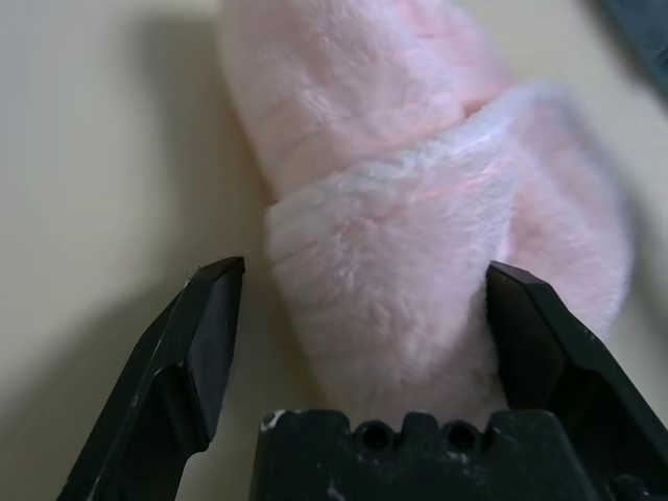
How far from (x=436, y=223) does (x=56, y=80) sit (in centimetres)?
11.9

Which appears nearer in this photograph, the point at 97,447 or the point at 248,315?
the point at 97,447

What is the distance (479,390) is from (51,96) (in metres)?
0.145

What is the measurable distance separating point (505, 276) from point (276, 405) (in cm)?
7.4

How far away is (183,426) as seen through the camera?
82 millimetres

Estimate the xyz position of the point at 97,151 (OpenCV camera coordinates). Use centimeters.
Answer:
(-7.0, -3.0, 12.1)

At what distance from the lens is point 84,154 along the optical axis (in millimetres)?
120

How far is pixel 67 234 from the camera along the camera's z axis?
0.112m

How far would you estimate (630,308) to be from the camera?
0.717 feet

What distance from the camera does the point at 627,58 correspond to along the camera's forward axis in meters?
0.313

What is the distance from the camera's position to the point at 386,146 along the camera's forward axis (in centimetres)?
11.6

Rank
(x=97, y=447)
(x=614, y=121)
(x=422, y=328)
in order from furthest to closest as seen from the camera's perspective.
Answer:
1. (x=614, y=121)
2. (x=422, y=328)
3. (x=97, y=447)

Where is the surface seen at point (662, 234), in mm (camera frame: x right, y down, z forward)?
(206, -11, 256)

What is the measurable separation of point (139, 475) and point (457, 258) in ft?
0.282

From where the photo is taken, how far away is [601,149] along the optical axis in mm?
253

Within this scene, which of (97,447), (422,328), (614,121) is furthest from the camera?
(614,121)

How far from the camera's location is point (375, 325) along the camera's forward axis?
98 millimetres

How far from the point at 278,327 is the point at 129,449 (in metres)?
0.066

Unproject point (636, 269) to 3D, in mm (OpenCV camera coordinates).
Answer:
(171, 10, 231)

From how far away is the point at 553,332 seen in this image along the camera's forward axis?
0.085 metres

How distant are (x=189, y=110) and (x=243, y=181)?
3.0 cm

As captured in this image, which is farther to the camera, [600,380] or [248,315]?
[248,315]
